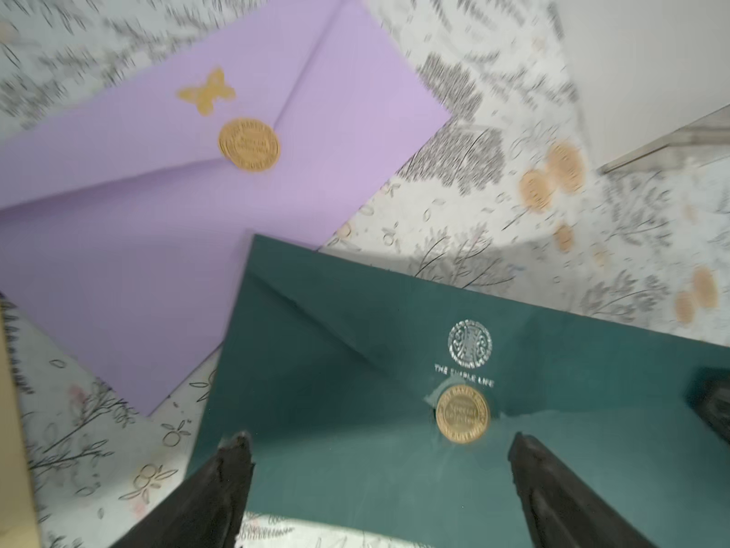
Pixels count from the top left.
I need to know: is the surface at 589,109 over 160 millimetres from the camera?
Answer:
yes
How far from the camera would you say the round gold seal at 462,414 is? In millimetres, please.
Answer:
141 millimetres
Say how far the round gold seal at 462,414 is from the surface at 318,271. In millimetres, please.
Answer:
91 millimetres
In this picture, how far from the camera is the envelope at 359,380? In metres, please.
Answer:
0.141 metres
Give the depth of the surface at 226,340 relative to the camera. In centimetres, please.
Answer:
13.8 centimetres
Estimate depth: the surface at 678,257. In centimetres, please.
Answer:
25.3 centimetres
